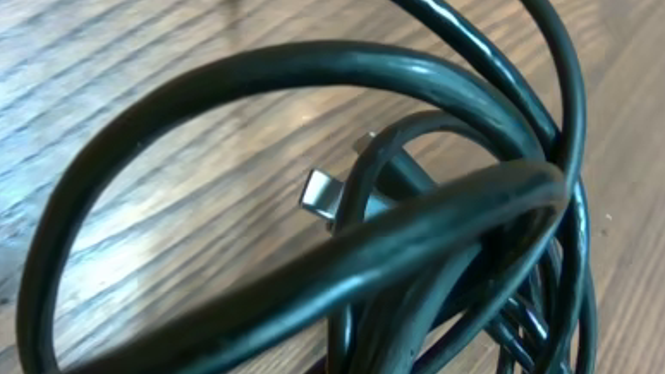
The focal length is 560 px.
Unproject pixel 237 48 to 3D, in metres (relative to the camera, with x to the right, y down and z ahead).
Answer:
(-0.031, -0.046, 0.192)

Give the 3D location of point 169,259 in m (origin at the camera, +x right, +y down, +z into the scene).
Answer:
(-0.048, 0.022, 0.167)

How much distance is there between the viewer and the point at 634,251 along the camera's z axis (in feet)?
0.988

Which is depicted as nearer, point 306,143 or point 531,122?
point 531,122

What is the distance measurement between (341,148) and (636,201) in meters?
0.199

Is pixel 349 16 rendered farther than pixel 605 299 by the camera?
No

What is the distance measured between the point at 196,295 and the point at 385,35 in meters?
0.128

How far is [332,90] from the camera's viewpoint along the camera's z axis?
8.26 inches

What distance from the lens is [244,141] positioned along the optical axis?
0.187 meters

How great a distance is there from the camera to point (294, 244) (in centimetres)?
19.0

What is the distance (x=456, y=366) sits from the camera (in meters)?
0.218

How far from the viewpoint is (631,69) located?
12.96 inches

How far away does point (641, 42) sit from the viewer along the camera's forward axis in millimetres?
341

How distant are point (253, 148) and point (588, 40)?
0.219 m

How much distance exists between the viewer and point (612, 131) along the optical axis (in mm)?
307

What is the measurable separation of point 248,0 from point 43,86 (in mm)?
74

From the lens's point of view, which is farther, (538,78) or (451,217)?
(538,78)

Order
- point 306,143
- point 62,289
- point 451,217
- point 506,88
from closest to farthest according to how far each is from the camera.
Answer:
point 451,217 < point 506,88 < point 62,289 < point 306,143

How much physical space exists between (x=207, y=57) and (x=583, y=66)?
214 millimetres

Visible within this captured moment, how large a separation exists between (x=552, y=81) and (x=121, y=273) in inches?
8.94

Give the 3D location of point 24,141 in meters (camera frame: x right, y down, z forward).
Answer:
(-0.082, -0.012, 0.153)

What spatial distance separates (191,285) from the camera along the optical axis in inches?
6.66

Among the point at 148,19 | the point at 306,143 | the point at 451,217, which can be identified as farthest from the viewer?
the point at 306,143
